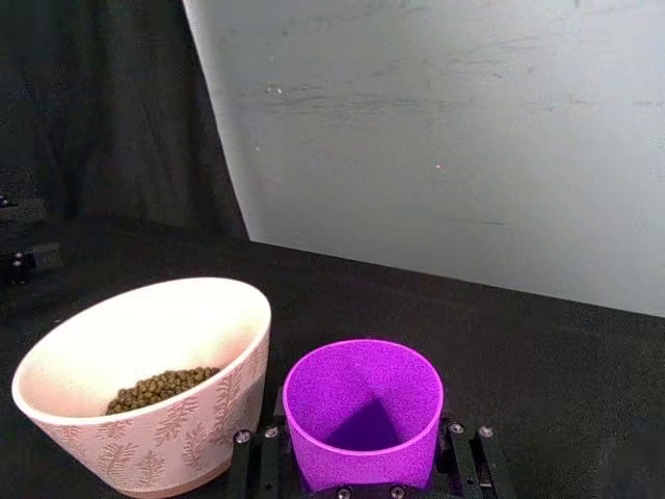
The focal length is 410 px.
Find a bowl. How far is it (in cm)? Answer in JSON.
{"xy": [156, 451], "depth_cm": 18.3}
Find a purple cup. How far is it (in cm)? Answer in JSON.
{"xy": [364, 399], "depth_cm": 16.2}
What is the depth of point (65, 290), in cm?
48.7
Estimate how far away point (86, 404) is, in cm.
24.2
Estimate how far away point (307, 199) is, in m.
0.871
